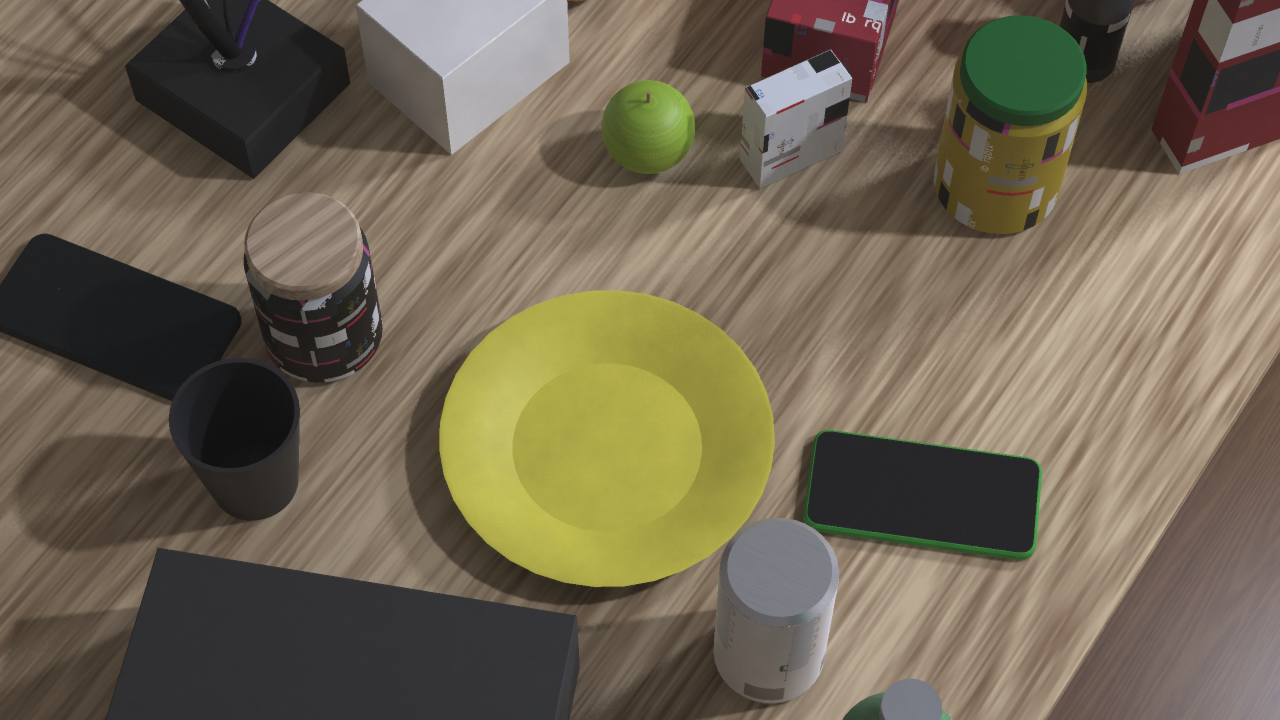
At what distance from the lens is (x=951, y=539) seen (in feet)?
4.700

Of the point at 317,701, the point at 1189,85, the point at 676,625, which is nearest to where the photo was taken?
the point at 317,701

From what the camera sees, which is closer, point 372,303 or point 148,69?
point 372,303

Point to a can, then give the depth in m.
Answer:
(774, 609), 1.286 m

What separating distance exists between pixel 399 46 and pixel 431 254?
136mm

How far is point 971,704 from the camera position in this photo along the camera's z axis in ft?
4.555

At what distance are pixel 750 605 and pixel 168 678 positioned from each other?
0.327 meters

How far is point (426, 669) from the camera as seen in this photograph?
131.4cm

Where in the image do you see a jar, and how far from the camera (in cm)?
(1010,124), 144.8 cm

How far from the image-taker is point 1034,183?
1497 mm

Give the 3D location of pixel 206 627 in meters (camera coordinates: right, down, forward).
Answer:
(-0.244, 0.151, 1.326)

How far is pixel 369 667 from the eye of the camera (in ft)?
4.313

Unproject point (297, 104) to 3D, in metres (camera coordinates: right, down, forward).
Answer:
(-0.227, -0.170, 1.563)

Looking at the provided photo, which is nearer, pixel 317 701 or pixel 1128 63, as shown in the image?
pixel 317 701

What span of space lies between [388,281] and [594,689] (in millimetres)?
314

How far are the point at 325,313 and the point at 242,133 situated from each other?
0.600 feet

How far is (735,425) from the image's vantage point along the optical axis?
4.811 feet

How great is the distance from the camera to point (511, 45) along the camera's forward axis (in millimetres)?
1545

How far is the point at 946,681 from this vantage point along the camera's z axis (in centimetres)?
139.6
